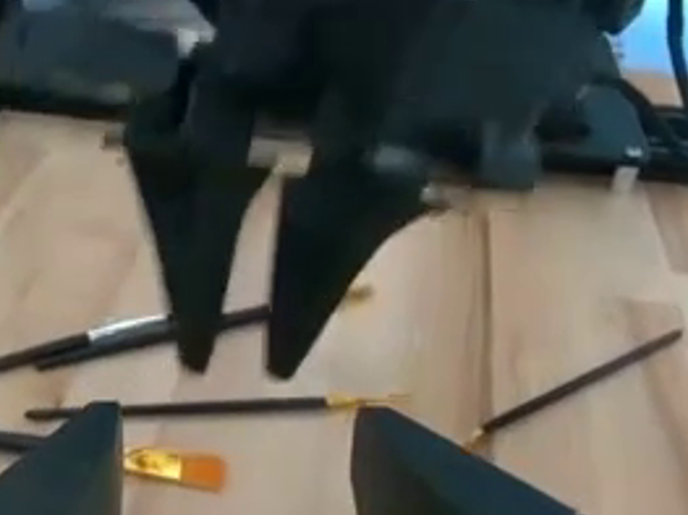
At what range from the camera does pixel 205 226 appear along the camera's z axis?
0.248 metres

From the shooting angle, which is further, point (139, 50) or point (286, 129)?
point (286, 129)

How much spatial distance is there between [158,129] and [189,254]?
0.041 m

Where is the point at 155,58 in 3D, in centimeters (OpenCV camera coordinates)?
(-4.8, -5.0, 21.3)

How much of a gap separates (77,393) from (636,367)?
258 millimetres

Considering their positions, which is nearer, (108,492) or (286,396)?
(108,492)

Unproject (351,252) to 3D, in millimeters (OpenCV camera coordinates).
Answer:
(1, -1, 284)

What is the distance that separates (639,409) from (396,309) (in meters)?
0.117

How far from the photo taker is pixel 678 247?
511 mm

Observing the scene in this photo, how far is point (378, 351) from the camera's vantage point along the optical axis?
1.341 feet

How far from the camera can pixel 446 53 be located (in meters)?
0.218

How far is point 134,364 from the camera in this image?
381 mm

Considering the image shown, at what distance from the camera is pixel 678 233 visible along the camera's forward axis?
1.721ft

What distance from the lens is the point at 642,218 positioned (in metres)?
0.535

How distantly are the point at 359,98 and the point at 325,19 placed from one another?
0.078ft

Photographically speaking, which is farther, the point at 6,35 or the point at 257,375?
the point at 257,375

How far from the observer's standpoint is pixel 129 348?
390 mm

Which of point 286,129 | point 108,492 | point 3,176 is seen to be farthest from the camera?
point 3,176

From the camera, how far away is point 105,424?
0.093 m

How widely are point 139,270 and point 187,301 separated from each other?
19.3 centimetres

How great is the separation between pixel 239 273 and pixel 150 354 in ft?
0.259

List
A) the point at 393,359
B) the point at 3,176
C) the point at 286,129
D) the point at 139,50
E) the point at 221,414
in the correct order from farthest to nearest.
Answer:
the point at 3,176
the point at 393,359
the point at 221,414
the point at 286,129
the point at 139,50

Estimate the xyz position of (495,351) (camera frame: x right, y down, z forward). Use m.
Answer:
(0.069, 0.045, 0.419)
